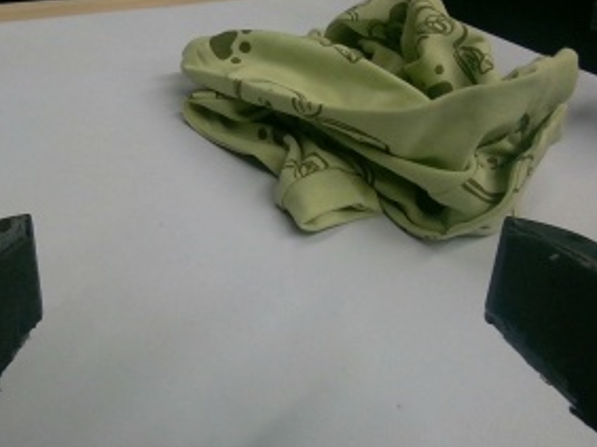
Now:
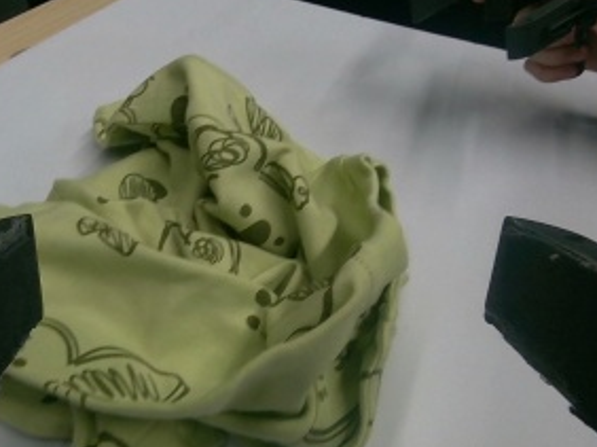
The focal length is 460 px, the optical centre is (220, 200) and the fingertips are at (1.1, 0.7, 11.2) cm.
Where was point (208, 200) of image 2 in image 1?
[409, 63]
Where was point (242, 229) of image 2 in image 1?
[429, 86]
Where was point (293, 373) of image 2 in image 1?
[473, 116]
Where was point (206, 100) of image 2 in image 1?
out of view
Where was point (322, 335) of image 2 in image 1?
[507, 85]
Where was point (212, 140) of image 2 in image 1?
[429, 15]
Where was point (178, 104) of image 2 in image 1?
[397, 8]
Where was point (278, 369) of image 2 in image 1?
[464, 106]
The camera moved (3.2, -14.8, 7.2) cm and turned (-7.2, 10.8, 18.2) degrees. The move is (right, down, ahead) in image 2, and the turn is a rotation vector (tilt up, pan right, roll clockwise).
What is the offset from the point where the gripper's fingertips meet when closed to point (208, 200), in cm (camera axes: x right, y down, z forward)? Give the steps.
In image 1: (409, 63)
Lens distortion: small
With the camera's turn undone = (409, 63) rotated by (7.2, -10.8, -18.2) degrees = (262, -33)
Parallax in y = -33 - 200 = -233 px
Pixels from centre = -33 - 200 = -233 px
Depth = (focal length * move down - pixels from centre * move ahead) / parallax = (460 * (-14.8) - (-233) * 7.2) / (-233) = (-6808 - (-1677.6)) / (-233) = -5130.4 / (-233) = 22.0 cm
Right of the camera = (x - centre x) * depth / focal length = (208 - 220) * 22.0 / 460 = -0.6 cm
Down from the camera = (y - centre y) * depth / focal length = (200 - 200) * 22.0 / 460 = 0.0 cm
Offset = (right, down, depth) - fingertips = (-0.6, 0.0, 22.0) - (1.1, 0.7, 11.2) = (-1.7, -0.7, 10.8) cm
Would the fingertips close on that exact spot? no
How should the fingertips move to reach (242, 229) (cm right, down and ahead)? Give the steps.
In image 1: (429, 86)
Lens distortion: small
With the camera's turn undone = (429, 86) rotated by (7.2, -10.8, -18.2) degrees = (287, -15)
Parallax in y = -15 - 229 = -244 px
Pixels from centre = -15 - 200 = -215 px
Depth = (focal length * move down - pixels from centre * move ahead) / parallax = (460 * (-14.8) - (-215) * 7.2) / (-244) = (-6808 - (-1548)) / (-244) = -5260 / (-244) = 21.6 cm
Right of the camera = (x - centre x) * depth / focal length = (242 - 220) * 21.6 / 460 = 1.0 cm
Down from the camera = (y - centre y) * depth / focal length = (229 - 200) * 21.6 / 460 = 1.4 cm
Offset = (right, down, depth) - fingertips = (1.0, 1.4, 21.6) - (1.1, 0.7, 11.2) = (-0.1, 0.7, 10.4) cm
Would the fingertips close on that exact spot? no
